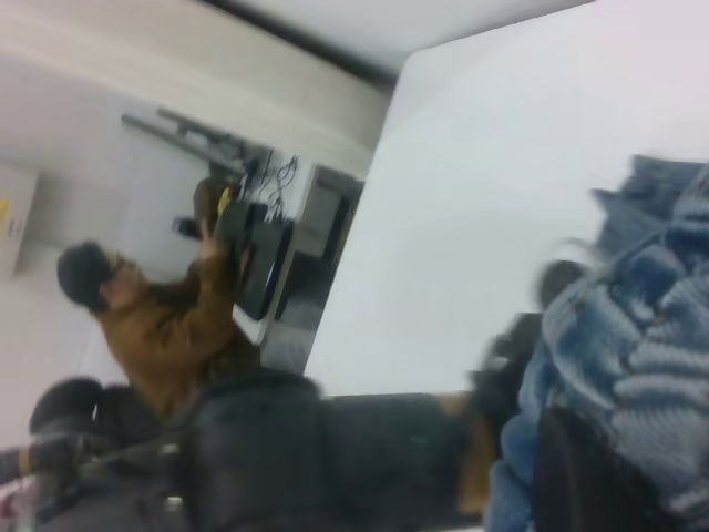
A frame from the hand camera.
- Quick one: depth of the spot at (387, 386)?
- 30.4 inches.
